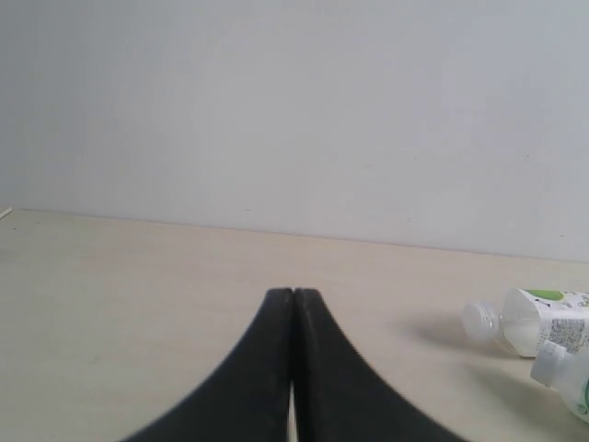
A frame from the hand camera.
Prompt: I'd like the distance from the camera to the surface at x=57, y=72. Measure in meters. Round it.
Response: about 0.61 m

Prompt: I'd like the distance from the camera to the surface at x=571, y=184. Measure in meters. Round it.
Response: about 0.71 m

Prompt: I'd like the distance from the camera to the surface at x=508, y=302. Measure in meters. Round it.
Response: about 0.52 m

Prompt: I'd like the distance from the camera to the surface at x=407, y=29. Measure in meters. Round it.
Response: about 0.60 m

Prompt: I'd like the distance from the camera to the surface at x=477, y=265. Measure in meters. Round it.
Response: about 0.70 m

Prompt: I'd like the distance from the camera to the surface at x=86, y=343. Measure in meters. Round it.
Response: about 0.44 m

